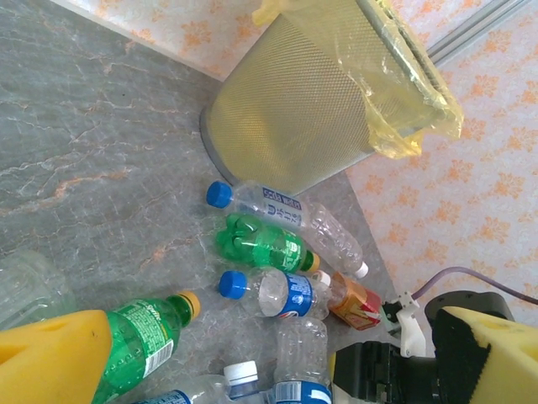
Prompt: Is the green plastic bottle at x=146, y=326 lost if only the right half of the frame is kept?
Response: yes

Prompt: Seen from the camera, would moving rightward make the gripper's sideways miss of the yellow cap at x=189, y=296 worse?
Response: yes

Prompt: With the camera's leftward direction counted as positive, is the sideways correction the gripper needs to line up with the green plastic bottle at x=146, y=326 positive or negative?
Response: positive

